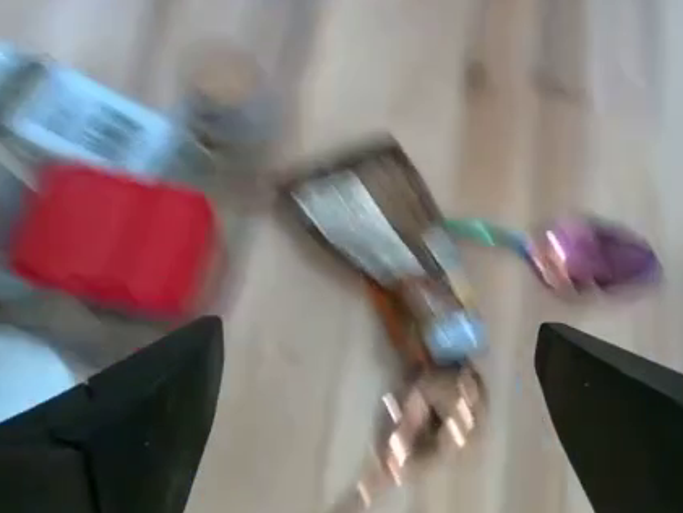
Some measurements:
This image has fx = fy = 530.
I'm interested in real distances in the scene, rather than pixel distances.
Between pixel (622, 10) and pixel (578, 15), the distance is 33 millimetres.
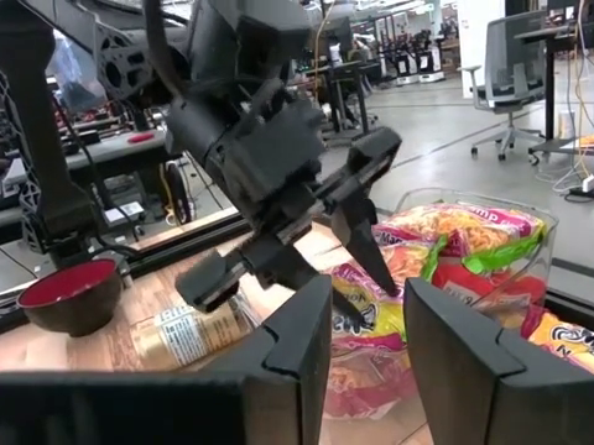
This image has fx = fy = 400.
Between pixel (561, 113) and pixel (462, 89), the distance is 2394 millimetres.
